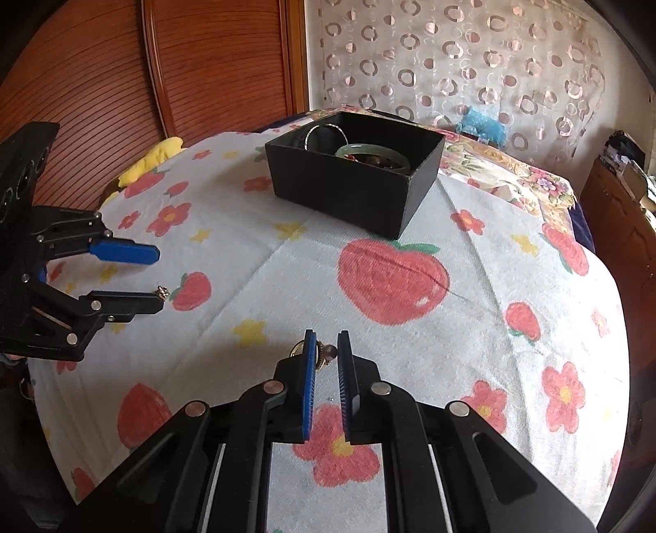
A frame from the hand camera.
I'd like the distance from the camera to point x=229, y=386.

12.2cm.

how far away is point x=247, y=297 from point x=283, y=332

3.8cm.

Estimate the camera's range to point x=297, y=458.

9.8cm.

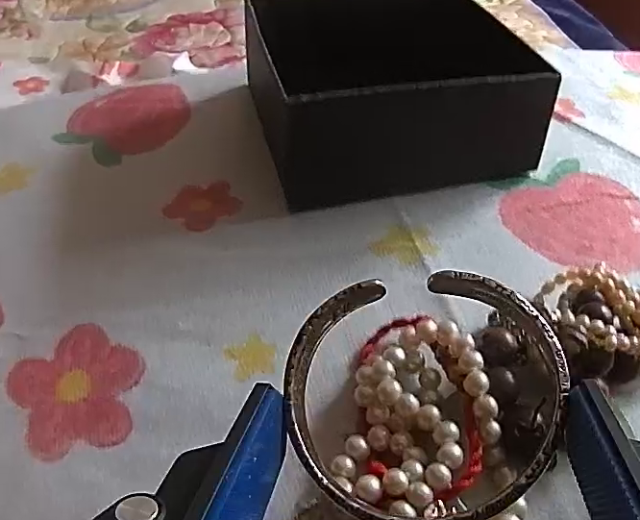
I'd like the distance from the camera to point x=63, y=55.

100.3cm.

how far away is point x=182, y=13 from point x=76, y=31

22.8cm.

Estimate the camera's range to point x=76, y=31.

108.9cm.

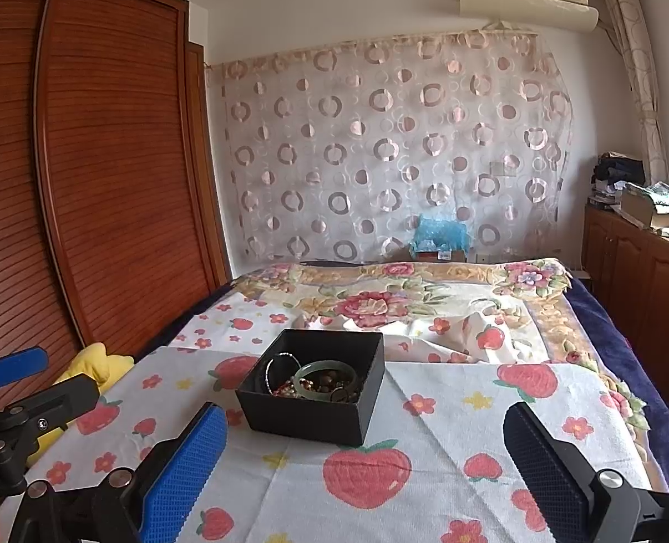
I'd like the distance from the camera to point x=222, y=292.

136.5cm.

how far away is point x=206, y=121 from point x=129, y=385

220.1cm.

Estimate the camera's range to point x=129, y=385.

43.6cm.

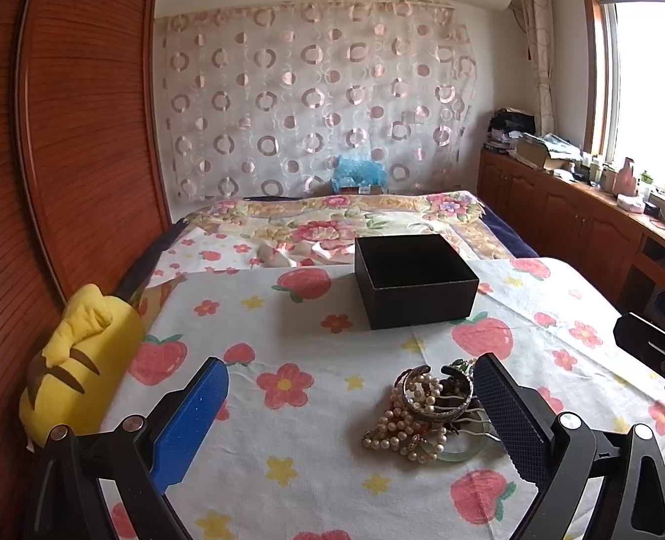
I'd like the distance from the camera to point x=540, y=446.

5.3cm.

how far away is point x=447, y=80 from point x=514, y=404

233.2cm.

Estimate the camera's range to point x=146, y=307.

59.1cm.

